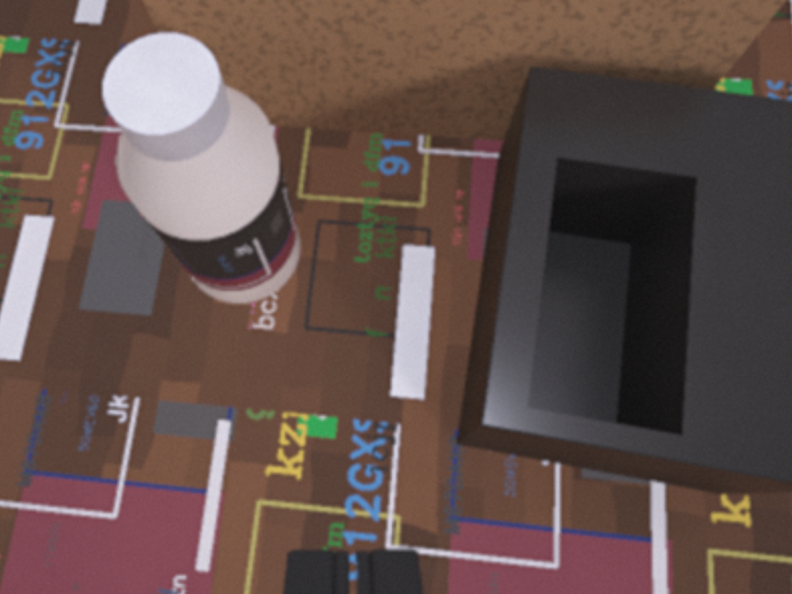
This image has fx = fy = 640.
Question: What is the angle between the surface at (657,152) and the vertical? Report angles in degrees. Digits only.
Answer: 90

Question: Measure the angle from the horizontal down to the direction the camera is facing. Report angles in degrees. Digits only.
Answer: 71

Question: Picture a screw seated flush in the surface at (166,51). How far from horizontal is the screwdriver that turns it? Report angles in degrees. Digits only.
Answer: 90

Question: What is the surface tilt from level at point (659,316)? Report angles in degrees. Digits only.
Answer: 90

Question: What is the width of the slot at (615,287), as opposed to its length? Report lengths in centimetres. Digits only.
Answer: 4.4

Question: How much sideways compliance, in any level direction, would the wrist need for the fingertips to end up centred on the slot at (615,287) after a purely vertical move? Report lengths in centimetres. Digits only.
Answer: 10.8

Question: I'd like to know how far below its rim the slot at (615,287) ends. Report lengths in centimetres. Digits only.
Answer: 5.4

